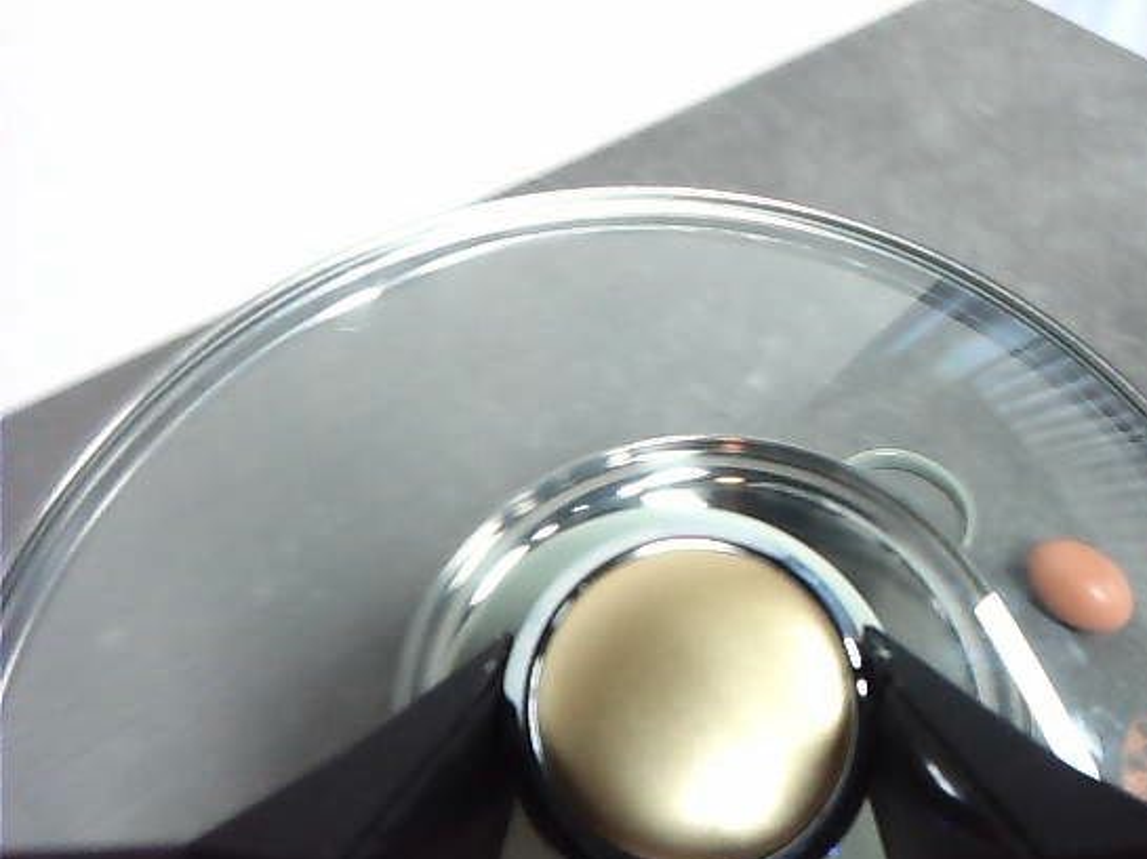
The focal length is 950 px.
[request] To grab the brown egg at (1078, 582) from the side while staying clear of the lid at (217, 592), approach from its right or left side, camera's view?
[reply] right
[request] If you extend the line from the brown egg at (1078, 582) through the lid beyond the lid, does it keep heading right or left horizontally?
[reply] left
